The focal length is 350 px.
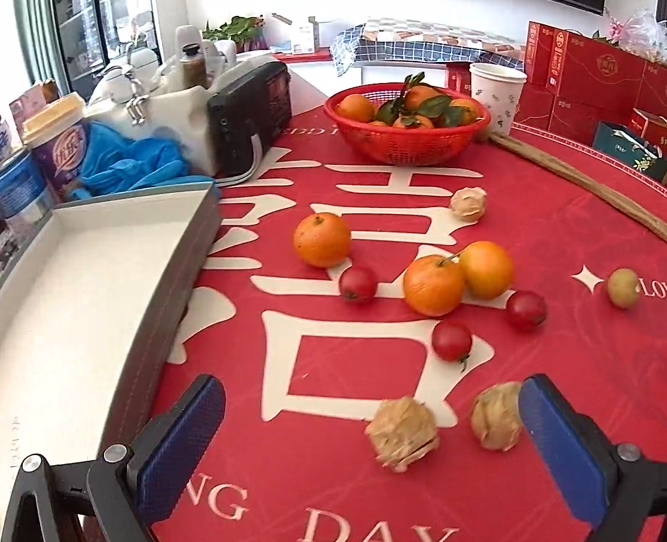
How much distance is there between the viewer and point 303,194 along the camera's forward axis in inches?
11.81

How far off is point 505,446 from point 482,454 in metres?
0.012

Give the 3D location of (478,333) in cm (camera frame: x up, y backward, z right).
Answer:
(-3.6, -18.4, 8.2)

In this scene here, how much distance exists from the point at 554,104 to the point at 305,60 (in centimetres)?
111.2

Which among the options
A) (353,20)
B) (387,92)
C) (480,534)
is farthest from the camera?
(353,20)

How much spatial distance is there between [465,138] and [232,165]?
0.731ft

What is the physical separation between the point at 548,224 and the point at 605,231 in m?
0.062

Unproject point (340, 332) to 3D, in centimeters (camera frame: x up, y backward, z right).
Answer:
(-3.5, -19.4, 0.4)

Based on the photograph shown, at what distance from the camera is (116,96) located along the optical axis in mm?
276

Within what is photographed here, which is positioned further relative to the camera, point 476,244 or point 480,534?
point 476,244

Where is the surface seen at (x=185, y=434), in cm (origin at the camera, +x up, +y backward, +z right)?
(-4.5, -8.4, -4.2)

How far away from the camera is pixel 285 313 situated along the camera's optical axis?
0.679 ft

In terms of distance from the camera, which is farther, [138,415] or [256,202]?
[256,202]

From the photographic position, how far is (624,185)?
29.8 centimetres

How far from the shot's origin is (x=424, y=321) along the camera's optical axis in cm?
19.4

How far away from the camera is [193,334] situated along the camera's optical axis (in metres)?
0.201

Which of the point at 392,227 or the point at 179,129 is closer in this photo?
the point at 392,227

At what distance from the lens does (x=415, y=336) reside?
0.188 metres

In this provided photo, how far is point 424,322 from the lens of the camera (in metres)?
0.194

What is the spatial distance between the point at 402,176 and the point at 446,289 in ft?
0.536

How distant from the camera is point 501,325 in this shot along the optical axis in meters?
0.187

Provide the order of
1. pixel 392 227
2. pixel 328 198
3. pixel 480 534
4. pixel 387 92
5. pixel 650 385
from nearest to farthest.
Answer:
pixel 480 534 < pixel 650 385 < pixel 392 227 < pixel 328 198 < pixel 387 92

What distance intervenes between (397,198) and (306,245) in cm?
10.7
